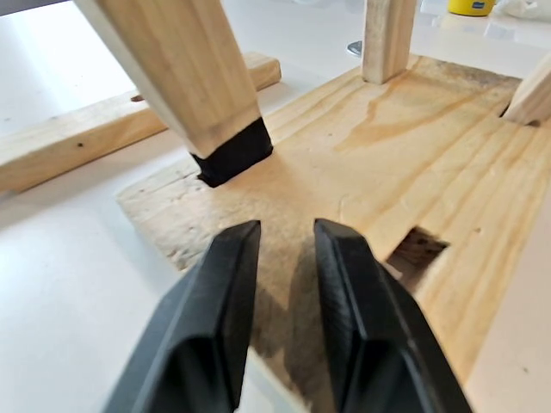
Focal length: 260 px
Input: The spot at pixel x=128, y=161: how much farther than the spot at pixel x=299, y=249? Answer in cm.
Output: Roughly 8.4cm
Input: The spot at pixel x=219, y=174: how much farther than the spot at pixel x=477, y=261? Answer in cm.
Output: Roughly 3.1cm
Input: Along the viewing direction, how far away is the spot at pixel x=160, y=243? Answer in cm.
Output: Roughly 11.1cm
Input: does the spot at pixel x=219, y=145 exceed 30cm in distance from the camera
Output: No
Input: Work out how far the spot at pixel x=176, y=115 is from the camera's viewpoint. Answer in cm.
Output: Roughly 10.8cm
